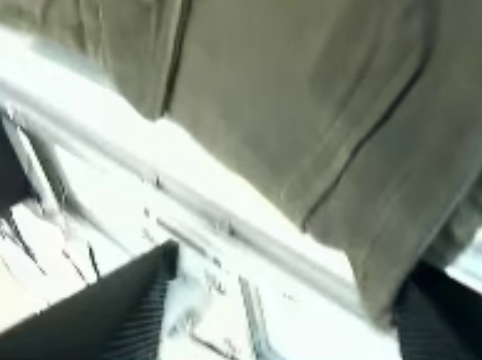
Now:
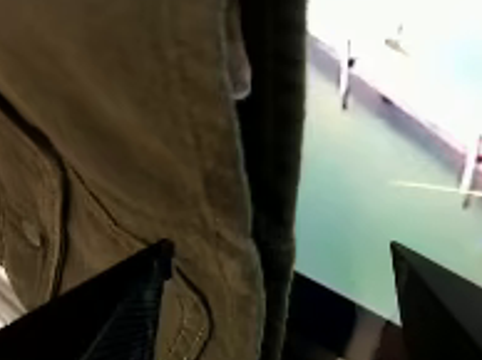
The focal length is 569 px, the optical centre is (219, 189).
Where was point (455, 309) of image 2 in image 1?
on the gripper
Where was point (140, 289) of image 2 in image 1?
on the gripper
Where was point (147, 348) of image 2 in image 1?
on the gripper
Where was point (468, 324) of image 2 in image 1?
on the gripper
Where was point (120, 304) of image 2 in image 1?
on the gripper
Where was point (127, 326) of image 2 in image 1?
on the gripper
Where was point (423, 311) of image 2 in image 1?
on the gripper
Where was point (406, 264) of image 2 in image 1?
on the gripper
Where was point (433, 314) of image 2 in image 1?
on the gripper
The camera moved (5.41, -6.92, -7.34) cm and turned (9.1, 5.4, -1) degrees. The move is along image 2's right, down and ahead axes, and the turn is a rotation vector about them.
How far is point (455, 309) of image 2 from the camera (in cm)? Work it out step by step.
In image 1: it moves with the camera, so can't triangulate
Estimated depth ≈ 12.1 cm
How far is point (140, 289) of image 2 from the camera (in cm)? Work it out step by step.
In image 1: it moves with the camera, so can't triangulate
Estimated depth ≈ 13.9 cm
